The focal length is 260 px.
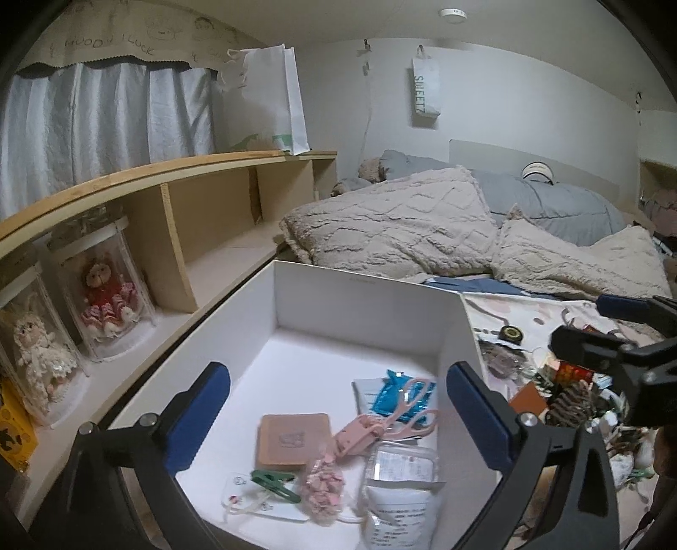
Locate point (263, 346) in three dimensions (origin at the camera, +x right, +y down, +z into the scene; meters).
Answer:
(-0.106, 0.082, 0.367)

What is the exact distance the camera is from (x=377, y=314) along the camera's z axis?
35.3 cm

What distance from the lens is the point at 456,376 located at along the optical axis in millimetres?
96

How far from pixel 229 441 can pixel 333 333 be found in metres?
0.216

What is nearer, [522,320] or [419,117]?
[522,320]

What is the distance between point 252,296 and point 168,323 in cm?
23.8

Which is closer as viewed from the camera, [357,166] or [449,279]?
[449,279]

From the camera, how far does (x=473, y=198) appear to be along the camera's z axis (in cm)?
71.9

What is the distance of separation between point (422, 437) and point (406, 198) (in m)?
0.630

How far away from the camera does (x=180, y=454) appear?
0.200ft

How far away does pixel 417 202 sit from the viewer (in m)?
0.685

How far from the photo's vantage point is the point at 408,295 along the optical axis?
0.328m

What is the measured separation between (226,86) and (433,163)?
752 millimetres

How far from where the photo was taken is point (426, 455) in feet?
0.734

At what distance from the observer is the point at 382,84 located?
3.072ft

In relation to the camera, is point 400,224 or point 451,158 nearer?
point 400,224

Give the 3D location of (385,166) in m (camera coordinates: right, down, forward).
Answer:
(0.179, -0.443, 0.846)

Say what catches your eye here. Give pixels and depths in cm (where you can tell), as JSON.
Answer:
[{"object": "wooden shelf", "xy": [178, 237]}, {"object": "white box", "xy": [368, 296], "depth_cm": 34.4}, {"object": "green clip", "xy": [273, 482], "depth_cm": 17.3}]
